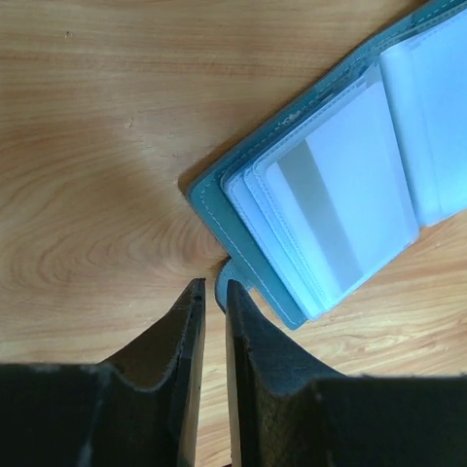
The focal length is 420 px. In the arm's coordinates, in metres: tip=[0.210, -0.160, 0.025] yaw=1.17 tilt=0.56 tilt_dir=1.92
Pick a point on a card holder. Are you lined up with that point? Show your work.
Card holder: at (318, 195)
Going straight down, the gripper lands at: (193, 258)
Error right in the image ≈ 0.045 m
Error up in the image ≈ 0.025 m
Image right, in the arm's axes = (cos(yaw), sin(yaw)) = (cos(1.17), sin(1.17)) = (0.390, 0.921)
Image up, in the arm's axes = (-sin(yaw), cos(yaw)) = (-0.921, 0.390)
Move = error right × image right + error up × image up = 0.045 × (0.390, 0.921) + 0.025 × (-0.921, 0.390) = (-0.005, 0.051) m
Goal = tip + move = (0.210, -0.160) + (-0.005, 0.051) = (0.205, -0.109) m
Distance to move = √((-0.005)² + 0.051²) = 0.051 m
Lined up (within 0.02 m)? 0.051 ≥ 0.02, so no
